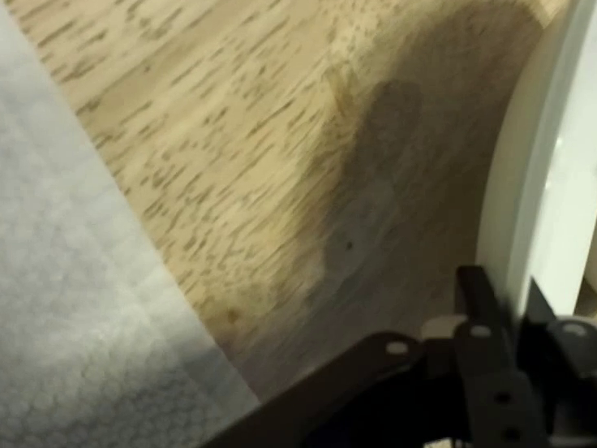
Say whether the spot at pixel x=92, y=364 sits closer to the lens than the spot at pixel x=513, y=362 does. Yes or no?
No.

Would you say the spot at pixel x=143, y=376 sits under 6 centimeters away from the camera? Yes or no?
No.

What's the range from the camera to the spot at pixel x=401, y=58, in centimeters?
About 19.0 centimeters.

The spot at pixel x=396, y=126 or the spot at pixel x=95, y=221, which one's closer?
The spot at pixel x=95, y=221 sits closer.

